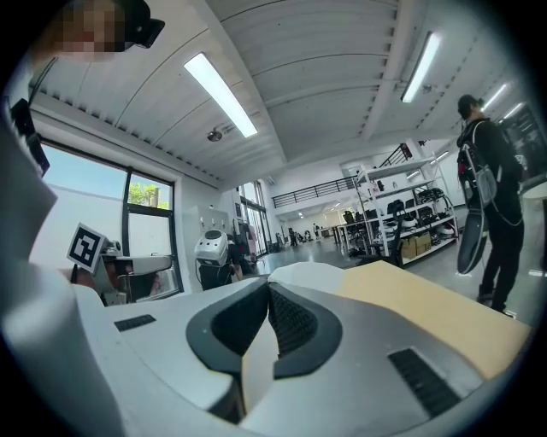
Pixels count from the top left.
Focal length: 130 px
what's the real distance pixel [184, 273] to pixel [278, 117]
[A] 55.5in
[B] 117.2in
[B]
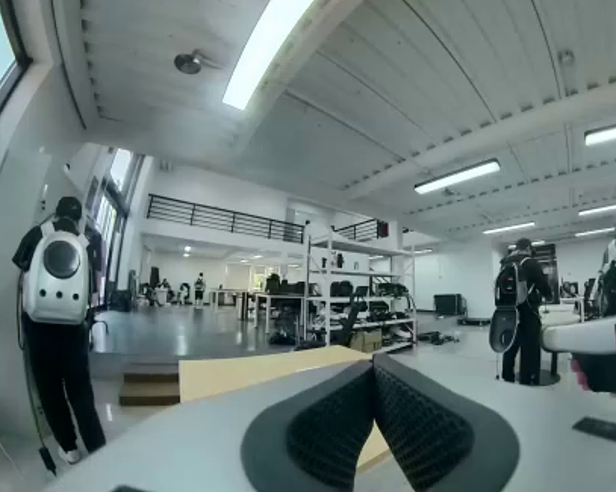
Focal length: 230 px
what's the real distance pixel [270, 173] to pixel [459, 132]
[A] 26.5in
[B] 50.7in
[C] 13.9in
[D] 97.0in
[D]
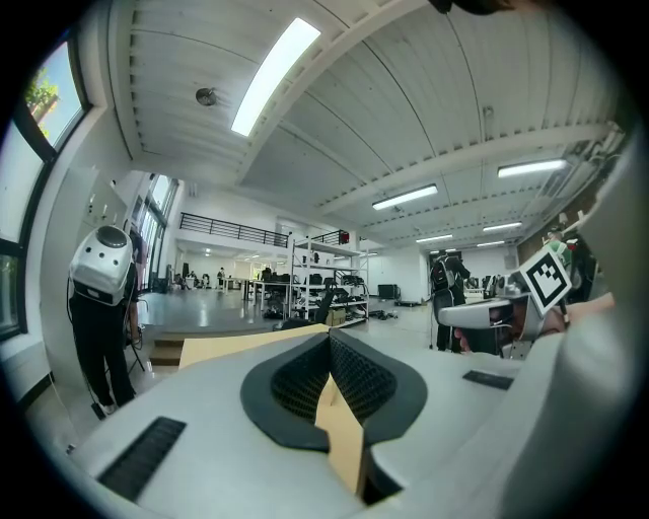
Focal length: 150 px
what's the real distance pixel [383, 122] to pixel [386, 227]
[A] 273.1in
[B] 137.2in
[B]
